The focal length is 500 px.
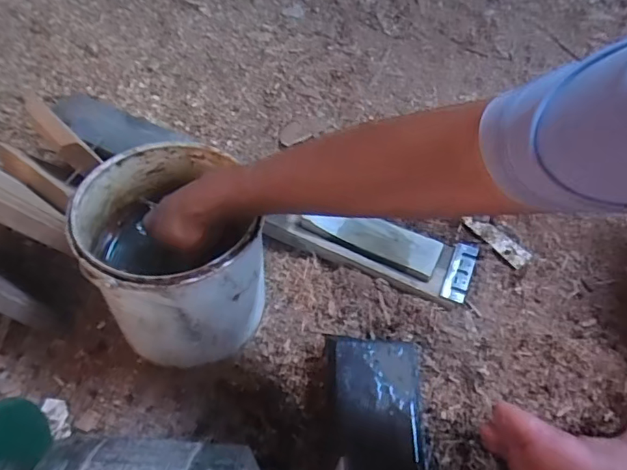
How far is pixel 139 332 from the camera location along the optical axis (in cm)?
50.2

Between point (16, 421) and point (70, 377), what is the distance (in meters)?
0.168

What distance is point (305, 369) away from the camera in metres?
0.568

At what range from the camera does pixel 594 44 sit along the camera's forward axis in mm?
915

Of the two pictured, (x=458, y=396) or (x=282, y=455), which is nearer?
(x=282, y=455)

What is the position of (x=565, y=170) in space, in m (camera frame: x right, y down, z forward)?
(0.134, -0.034, 0.267)

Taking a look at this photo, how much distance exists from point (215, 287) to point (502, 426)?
0.989ft

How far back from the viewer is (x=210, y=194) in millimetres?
436

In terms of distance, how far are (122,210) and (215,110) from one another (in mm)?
346

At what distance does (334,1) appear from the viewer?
106.0 centimetres

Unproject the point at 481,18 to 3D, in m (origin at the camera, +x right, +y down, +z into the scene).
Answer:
(0.325, -0.419, 0.976)

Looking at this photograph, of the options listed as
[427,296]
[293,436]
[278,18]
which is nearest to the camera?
[293,436]

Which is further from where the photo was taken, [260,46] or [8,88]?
[260,46]

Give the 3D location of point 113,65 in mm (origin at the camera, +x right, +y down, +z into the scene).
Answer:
(-349, -296, 881)

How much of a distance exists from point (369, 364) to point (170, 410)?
0.218m

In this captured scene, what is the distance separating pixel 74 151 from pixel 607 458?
0.632 m

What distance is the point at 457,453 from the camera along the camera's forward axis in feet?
1.642

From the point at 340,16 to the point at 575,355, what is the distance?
77.9 centimetres

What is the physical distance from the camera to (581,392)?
55.2cm

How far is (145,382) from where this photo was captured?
0.556m

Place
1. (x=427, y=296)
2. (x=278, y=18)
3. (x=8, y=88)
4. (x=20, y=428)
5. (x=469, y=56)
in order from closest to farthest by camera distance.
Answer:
(x=20, y=428) → (x=427, y=296) → (x=8, y=88) → (x=469, y=56) → (x=278, y=18)

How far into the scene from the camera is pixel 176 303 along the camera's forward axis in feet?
1.496

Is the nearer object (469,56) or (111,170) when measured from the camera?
(111,170)
